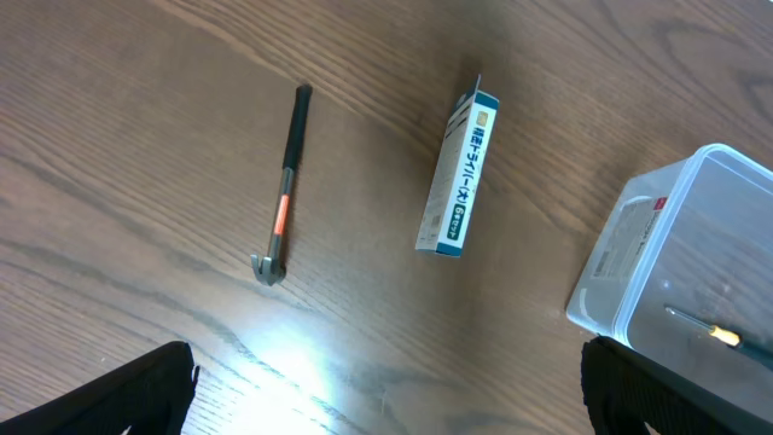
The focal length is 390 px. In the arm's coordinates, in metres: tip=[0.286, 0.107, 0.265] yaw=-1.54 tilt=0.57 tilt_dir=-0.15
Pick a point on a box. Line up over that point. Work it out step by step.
Box: at (474, 114)
Where the gripper would land: (354, 284)
Gap right in the picture ≈ 0.091 m
Gap up in the picture ≈ 0.139 m
Picture right, in the arm's axes = (cos(yaw), sin(yaw)) = (cos(-1.54), sin(-1.54)) = (0.031, -1.000)
Picture up, in the arm's axes = (-sin(yaw), cos(yaw)) = (1.000, 0.031)
Move = gap right * picture right + gap up * picture up = 0.091 * (0.031, -1.000) + 0.139 * (1.000, 0.031) = (0.142, -0.087) m
New position = tip + move = (0.286, 0.107) + (0.142, -0.087) = (0.428, 0.020) m
Distance to move = sqrt(0.142^2 + (-0.087)^2) = 0.167 m
Lined up to begin with (within 0.02 m)? 0.167 >= 0.02, so no
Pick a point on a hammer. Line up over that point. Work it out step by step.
Hammer: at (269, 271)
Where the gripper would land: (354, 284)
Gap right in the picture ≈ -0.069 m
Gap up in the picture ≈ 0.014 m
Picture right, in the arm's axes = (cos(yaw), sin(yaw)) = (cos(-1.54), sin(-1.54)) = (0.031, -1.000)
Picture up, in the arm's axes = (-sin(yaw), cos(yaw)) = (1.000, 0.031)
Move = gap right * picture right + gap up * picture up = -0.069 * (0.031, -1.000) + 0.014 * (1.000, 0.031) = (0.012, 0.069) m
New position = tip + move = (0.286, 0.107) + (0.012, 0.069) = (0.298, 0.176) m
Distance to move = sqrt(0.012^2 + 0.069^2) = 0.070 m
Lined up to begin with (within 0.02 m)? 0.070 >= 0.02, so no
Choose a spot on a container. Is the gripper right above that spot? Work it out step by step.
Container: at (683, 251)
Where the gripper would land: (354, 284)
Gap right in the picture ≈ 0.340 m
Gap up in the picture ≈ 0.033 m
Picture right, in the arm's axes = (cos(yaw), sin(yaw)) = (cos(-1.54), sin(-1.54)) = (0.031, -1.000)
Picture up, in the arm's axes = (-sin(yaw), cos(yaw)) = (1.000, 0.031)
Move = gap right * picture right + gap up * picture up = 0.340 * (0.031, -1.000) + 0.033 * (1.000, 0.031) = (0.044, -0.339) m
New position = tip + move = (0.286, 0.107) + (0.044, -0.339) = (0.330, -0.232) m
Distance to move = sqrt(0.044^2 + (-0.339)^2) = 0.342 m
Lined up (within 0.02 m)? 0.342 >= 0.02, so no
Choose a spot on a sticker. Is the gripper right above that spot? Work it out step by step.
Sticker: at (640, 213)
Where the gripper would land: (354, 284)
Gap right in the picture ≈ 0.252 m
Gap up in the picture ≈ 0.065 m
Picture right, in the arm's axes = (cos(yaw), sin(yaw)) = (cos(-1.54), sin(-1.54)) = (0.031, -1.000)
Picture up, in the arm's axes = (-sin(yaw), cos(yaw)) = (1.000, 0.031)
Move = gap right * picture right + gap up * picture up = 0.252 * (0.031, -1.000) + 0.065 * (1.000, 0.031) = (0.073, -0.250) m
New position = tip + move = (0.286, 0.107) + (0.073, -0.250) = (0.359, -0.143) m
Distance to move = sqrt(0.073^2 + (-0.250)^2) = 0.260 m
Lined up (within 0.02 m)? 0.260 >= 0.02, so no
